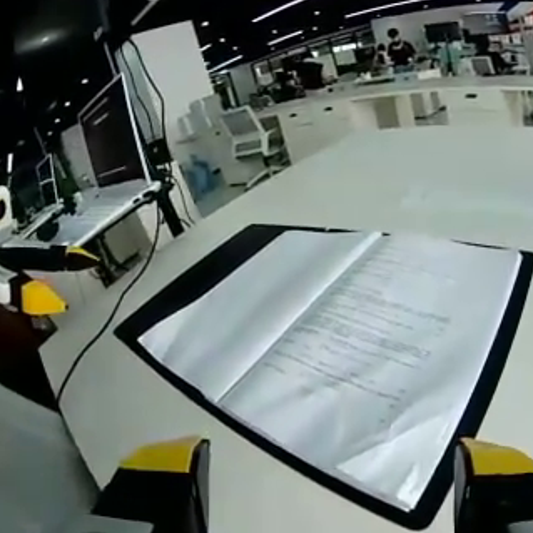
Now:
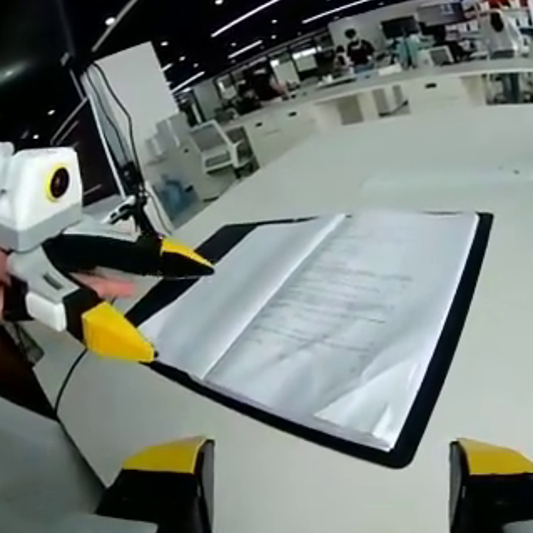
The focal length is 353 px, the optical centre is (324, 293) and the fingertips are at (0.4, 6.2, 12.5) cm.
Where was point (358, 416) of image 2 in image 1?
[382, 475]
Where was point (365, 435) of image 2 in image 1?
[388, 495]
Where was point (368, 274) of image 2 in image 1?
[403, 309]
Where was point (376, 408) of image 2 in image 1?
[402, 468]
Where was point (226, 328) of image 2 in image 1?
[246, 348]
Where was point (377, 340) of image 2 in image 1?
[409, 388]
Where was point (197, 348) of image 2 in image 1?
[214, 365]
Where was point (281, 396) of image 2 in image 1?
[302, 437]
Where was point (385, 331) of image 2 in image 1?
[418, 379]
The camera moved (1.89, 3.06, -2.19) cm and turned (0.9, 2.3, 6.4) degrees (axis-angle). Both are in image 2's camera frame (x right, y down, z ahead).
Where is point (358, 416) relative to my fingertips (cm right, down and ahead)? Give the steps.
Same point in image 1: (382, 475)
Lens distortion: too large to triangulate
Depth by eye ≈ 21.5 cm
Right of the camera ≈ 2.2 cm
Down from the camera ≈ 7.9 cm
Offset = (right, down, depth) − fingertips = (2.2, 7.9, 21.5) − (0.4, 6.2, 12.5) = (1.8, 1.7, 9.0) cm
Between the fingers? no
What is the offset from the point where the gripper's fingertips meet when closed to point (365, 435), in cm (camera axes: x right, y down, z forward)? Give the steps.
Same point in image 1: (388, 495)
Lens distortion: too large to triangulate
Depth by eye ≈ 20.8 cm
Right of the camera ≈ 2.5 cm
Down from the camera ≈ 8.9 cm
Offset = (right, down, depth) − fingertips = (2.5, 8.9, 20.8) − (0.4, 6.2, 12.5) = (2.1, 2.7, 8.3) cm
Between the fingers? no
